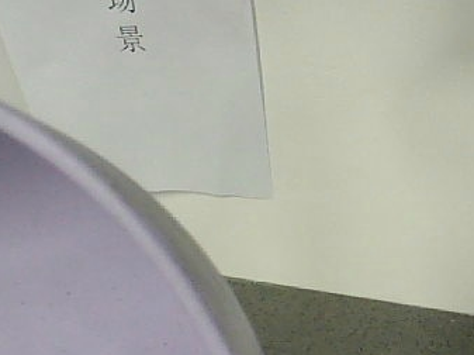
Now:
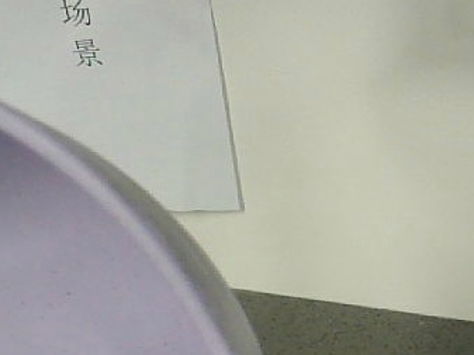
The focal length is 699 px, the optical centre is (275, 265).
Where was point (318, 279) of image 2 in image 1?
[349, 274]
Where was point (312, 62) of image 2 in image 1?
[354, 55]
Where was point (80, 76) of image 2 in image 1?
[123, 62]
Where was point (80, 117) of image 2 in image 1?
[119, 107]
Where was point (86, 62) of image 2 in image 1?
[130, 48]
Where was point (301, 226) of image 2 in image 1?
[334, 220]
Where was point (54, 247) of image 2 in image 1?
moved
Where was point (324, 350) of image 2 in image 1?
[354, 345]
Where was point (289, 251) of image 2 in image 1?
[320, 245]
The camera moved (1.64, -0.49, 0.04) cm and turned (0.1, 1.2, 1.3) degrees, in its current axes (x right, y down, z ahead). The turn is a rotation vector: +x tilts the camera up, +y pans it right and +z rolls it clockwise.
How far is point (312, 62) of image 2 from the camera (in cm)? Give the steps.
Match in image 1: (354, 55)
Lens distortion: small
Corrected for the turn = (354, 55) rotated by (-0.1, -1.2, -1.3) degrees = (334, 55)
Disparity in x = 334 - 312 = 22 px
Pixels from centre = 334 - 275 = 59 px
Depth = (focal length × move right - pixels from centre × move ahead) / disparity = (699 × 1.64 - 59 × 0.04) / 22 = (1146.36 - 2.36) / 22 = 1144 / 22 = 52.0 cm
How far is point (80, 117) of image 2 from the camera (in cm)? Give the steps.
Match in image 1: (119, 107)
Lens distortion: small
Corrected for the turn = (119, 107) rotated by (-0.1, -1.2, -1.3) degrees = (100, 111)
Disparity in x = 100 - 80 = 20 px
Pixels from centre = 100 - 275 = -175 px
Depth = (focal length × move right - pixels from centre × move ahead) / disparity = (699 × 1.64 - (-175) × 0.04) / 20 = (1146.36 - (-7)) / 20 = 1153.36 / 20 = 57.7 cm
